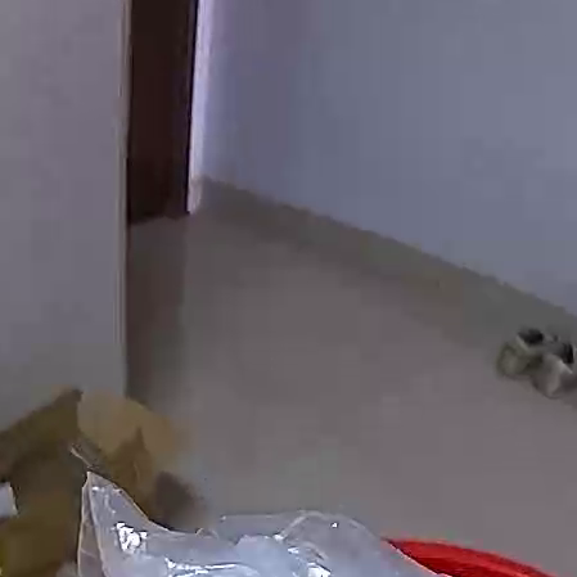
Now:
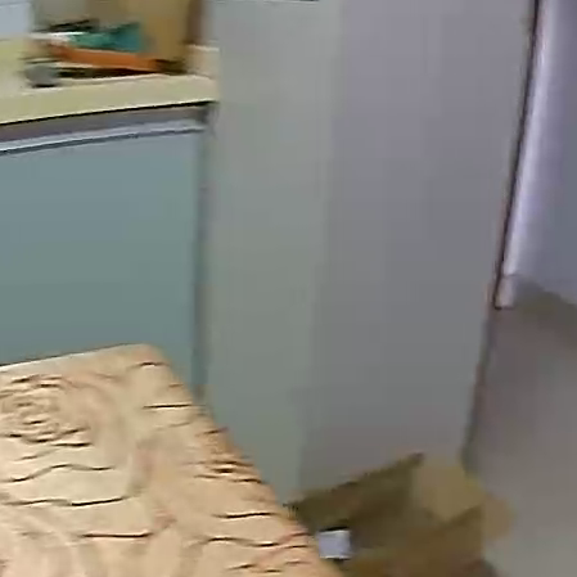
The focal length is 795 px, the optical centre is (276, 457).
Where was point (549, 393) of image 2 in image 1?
[245, 294]
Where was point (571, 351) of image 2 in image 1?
[268, 246]
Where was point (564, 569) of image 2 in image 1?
[271, 478]
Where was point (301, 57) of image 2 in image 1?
out of view
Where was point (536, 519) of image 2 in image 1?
[236, 430]
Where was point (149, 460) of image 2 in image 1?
out of view
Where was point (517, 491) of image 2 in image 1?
[213, 403]
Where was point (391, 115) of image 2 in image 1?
out of view
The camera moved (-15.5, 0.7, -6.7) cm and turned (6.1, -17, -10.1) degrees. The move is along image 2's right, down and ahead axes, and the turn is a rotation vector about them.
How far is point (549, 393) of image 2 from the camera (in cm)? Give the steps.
Match in image 1: (245, 294)
Lens distortion: too large to triangulate
Depth ≈ 193.5 cm
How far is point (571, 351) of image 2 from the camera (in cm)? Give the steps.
Match in image 1: (268, 246)
Lens distortion: too large to triangulate
Depth ≈ 216.9 cm
